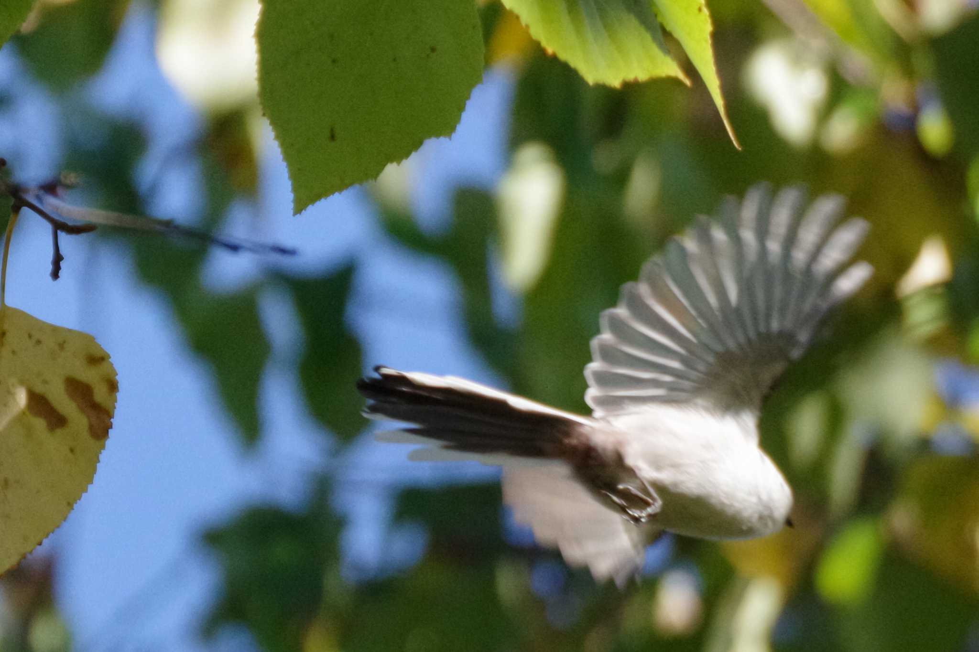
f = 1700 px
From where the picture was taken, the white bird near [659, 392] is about 0.476 meters away.
